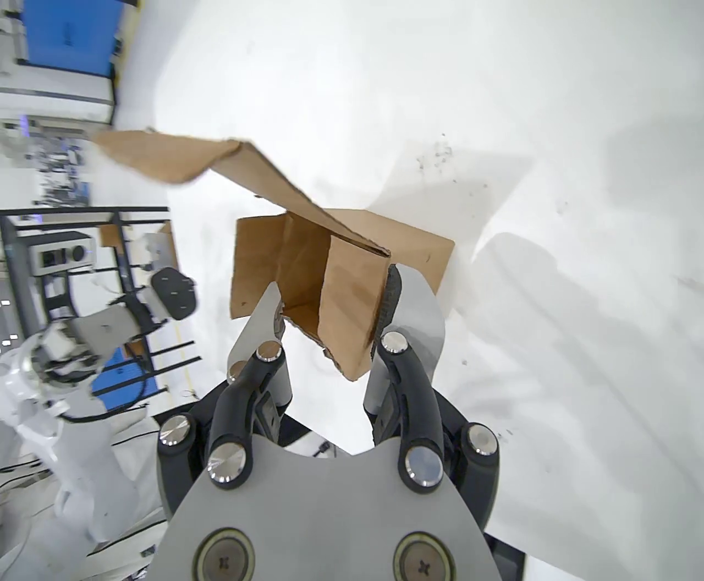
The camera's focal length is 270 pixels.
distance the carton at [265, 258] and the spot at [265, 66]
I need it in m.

About 0.234 m

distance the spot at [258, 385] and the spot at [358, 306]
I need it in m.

About 0.066 m

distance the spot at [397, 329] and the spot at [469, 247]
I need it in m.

About 0.102 m

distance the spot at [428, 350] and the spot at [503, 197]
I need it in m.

About 0.112 m

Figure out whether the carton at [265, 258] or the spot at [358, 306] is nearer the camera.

The spot at [358, 306]

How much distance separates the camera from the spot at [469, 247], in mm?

About 165 mm

